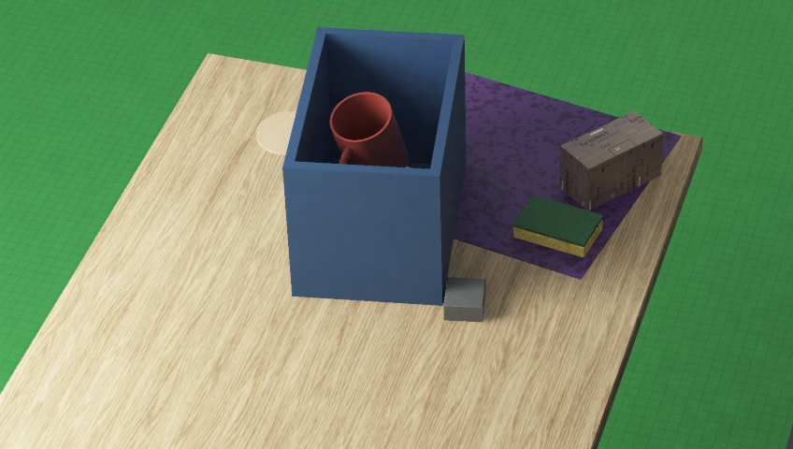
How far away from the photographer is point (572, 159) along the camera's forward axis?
11.370 feet

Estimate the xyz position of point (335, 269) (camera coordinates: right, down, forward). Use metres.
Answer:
(-0.080, 0.059, 3.334)

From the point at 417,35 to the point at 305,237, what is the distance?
13.20 inches

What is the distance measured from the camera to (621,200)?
11.496ft

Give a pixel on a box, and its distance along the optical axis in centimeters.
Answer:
[611, 160], 345.7 centimeters

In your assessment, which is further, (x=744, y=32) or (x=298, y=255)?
(x=744, y=32)

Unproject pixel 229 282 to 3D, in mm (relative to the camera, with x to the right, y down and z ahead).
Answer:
(-222, 77, 3402)

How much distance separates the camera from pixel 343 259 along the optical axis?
3.321 metres

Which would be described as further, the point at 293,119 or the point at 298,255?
the point at 293,119

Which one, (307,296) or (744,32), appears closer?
(307,296)

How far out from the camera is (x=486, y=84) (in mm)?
3710

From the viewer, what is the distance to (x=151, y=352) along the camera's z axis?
10.837 ft

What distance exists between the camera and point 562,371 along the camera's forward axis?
325.4 cm

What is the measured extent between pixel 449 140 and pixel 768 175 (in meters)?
1.713

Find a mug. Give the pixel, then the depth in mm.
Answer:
(367,132), 3407 mm

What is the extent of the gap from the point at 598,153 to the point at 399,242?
1.119ft

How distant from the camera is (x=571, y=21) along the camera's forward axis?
529.0 centimetres

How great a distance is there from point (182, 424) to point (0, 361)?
1.430 metres

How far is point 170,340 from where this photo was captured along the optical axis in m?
3.318
